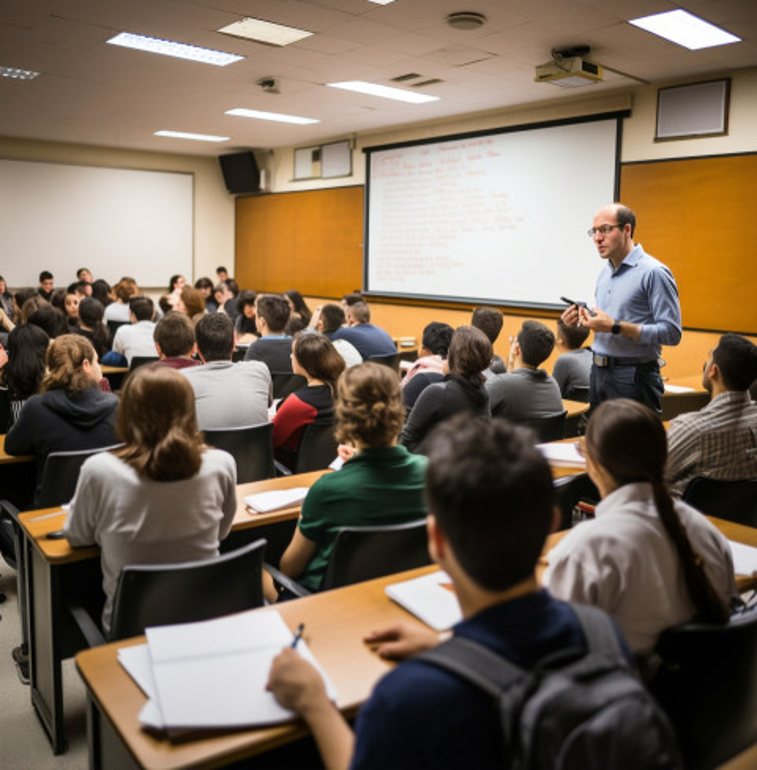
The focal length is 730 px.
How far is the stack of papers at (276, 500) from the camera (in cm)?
246.1
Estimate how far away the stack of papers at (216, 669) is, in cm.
131.9
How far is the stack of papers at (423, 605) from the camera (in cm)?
168.9
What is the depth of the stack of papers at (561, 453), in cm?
307.3
